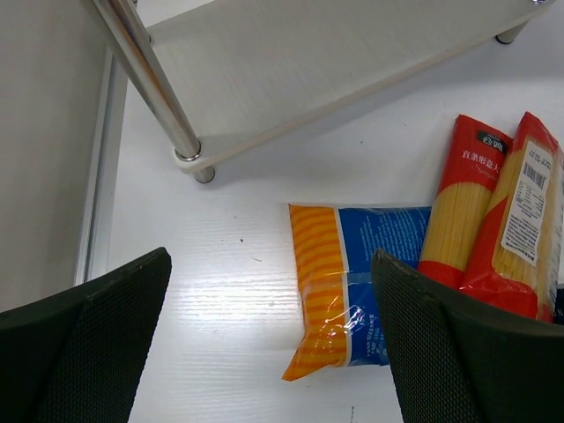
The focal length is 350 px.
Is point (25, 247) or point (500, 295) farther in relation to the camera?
point (25, 247)

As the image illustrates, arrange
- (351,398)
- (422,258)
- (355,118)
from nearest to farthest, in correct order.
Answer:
(422,258) → (351,398) → (355,118)

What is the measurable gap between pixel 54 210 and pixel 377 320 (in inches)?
15.45

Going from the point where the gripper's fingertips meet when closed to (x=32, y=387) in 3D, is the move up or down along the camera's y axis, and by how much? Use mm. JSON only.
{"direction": "down", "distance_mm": 17}

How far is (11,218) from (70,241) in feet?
0.271

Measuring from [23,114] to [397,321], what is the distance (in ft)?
1.447

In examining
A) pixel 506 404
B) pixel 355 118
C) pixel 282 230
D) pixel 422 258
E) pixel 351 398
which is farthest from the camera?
pixel 355 118

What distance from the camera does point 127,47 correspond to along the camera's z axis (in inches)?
8.58

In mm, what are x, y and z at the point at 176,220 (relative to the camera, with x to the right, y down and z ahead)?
(-126, 7, 413)

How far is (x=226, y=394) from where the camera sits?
1.167ft

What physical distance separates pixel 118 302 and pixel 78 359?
21mm

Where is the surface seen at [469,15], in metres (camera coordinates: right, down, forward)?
(0.226, -0.241, 0.413)

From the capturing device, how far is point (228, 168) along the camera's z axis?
43.2cm

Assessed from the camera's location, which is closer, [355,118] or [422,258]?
[422,258]

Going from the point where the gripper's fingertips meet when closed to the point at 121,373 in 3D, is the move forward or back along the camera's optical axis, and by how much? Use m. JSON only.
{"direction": "back", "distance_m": 0.046}

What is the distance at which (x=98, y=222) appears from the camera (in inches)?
16.68

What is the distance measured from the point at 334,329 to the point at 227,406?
146 mm

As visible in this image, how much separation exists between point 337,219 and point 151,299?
25.8 cm

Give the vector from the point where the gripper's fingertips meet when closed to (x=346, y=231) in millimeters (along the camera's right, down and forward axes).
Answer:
(71, 0, 200)

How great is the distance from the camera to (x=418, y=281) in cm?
10.4

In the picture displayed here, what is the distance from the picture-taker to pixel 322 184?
42.3 centimetres

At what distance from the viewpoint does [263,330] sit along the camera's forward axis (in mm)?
374

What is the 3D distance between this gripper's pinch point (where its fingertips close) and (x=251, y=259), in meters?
0.252

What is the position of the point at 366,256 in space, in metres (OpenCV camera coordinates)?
(0.081, 0.040, 0.332)

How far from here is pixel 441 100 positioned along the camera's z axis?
456 mm

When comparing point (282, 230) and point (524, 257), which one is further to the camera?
point (282, 230)

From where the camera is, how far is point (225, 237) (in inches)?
15.97
